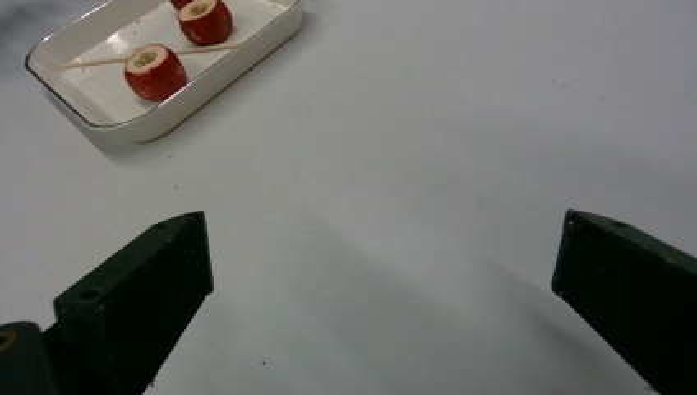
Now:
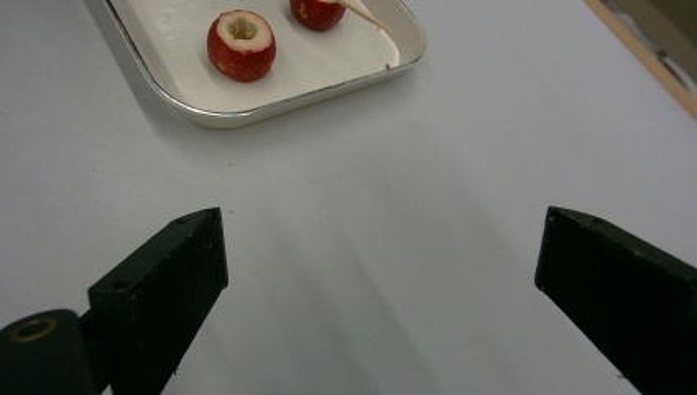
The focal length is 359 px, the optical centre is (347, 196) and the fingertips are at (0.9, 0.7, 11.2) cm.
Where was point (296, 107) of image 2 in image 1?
[214, 93]
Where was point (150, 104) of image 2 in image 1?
[101, 143]
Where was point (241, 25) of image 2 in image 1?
[145, 58]
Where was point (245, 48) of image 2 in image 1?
[148, 68]
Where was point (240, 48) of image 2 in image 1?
[144, 70]
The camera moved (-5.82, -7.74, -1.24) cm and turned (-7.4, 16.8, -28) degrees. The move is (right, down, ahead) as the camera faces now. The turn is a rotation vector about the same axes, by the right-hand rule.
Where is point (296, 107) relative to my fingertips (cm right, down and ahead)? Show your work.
In image 1: (214, 93)
Lens distortion: small
Without the rotation = (214, 93) rotated by (7.4, -16.8, 28) degrees = (163, -69)
Parallax in y = -69 - 107 = -176 px
Pixels from centre = -69 - 196 = -265 px
Depth = (focal length * move down - pixels from centre * move ahead) / parallax = (359 * (-7.74) - (-265) * (-1.24)) / (-176) = (-2778.66 - 328.6) / (-176) = -3107.26 / (-176) = 17.7 cm
Right of the camera = (x - centre x) * depth / focal length = (296 - 347) * 17.7 / 359 = -2.5 cm
Down from the camera = (y - centre y) * depth / focal length = (107 - 196) * 17.7 / 359 = -4.4 cm
From the fingertips = (right, down, depth) - fingertips = (-2.5, -4.4, 17.7) - (0.9, 0.7, 11.2) = (-3.4, -5.1, 6.5) cm
If I closed now, would that point be between the fingertips? no
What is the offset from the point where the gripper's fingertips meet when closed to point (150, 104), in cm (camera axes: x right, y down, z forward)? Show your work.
In image 1: (101, 143)
Lens distortion: small
Without the rotation = (101, 143) rotated by (7.4, -16.8, 28) degrees = (-22, -110)
Parallax in y = -110 - 104 = -214 px
Pixels from centre = -110 - 196 = -306 px
Depth = (focal length * move down - pixels from centre * move ahead) / parallax = (359 * (-7.74) - (-306) * (-1.24)) / (-214) = (-2778.66 - 379.44) / (-214) = -3158.1 / (-214) = 14.8 cm
Right of the camera = (x - centre x) * depth / focal length = (150 - 347) * 14.8 / 359 = -8.1 cm
Down from the camera = (y - centre y) * depth / focal length = (104 - 196) * 14.8 / 359 = -3.8 cm
From the fingertips = (right, down, depth) - fingertips = (-8.1, -3.8, 14.8) - (0.9, 0.7, 11.2) = (-9.0, -4.5, 3.6) cm
If I closed now, would that point be between the fingertips? no
